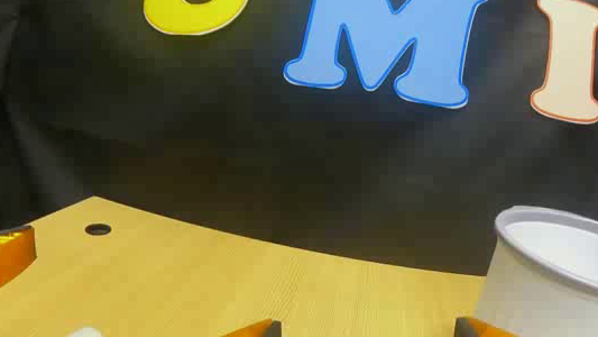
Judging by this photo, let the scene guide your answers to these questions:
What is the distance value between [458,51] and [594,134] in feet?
0.91

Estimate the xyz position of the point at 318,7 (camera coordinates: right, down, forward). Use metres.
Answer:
(0.018, -0.276, 0.510)

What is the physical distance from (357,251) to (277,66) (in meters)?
0.36

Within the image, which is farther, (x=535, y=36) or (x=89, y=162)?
(x=89, y=162)

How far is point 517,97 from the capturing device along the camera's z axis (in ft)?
1.57

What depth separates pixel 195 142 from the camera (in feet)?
2.00

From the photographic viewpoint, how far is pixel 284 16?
52.3 cm

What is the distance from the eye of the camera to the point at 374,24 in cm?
50.0

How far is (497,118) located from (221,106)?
42.9 centimetres

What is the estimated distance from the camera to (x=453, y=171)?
53.3 centimetres

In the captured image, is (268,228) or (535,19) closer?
(535,19)

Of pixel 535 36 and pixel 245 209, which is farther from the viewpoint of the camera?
pixel 245 209

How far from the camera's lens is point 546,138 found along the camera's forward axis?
48.3 centimetres

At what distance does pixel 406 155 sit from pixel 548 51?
0.30 meters

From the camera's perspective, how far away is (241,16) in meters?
0.54

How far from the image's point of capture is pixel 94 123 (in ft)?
2.09

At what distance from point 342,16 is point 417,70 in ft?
0.47

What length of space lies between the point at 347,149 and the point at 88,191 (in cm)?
53.8

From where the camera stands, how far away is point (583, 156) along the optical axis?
0.47m

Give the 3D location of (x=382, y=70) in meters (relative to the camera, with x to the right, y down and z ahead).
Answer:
(0.117, -0.166, 0.517)

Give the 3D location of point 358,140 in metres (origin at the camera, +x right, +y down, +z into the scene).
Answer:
(0.089, -0.049, 0.554)
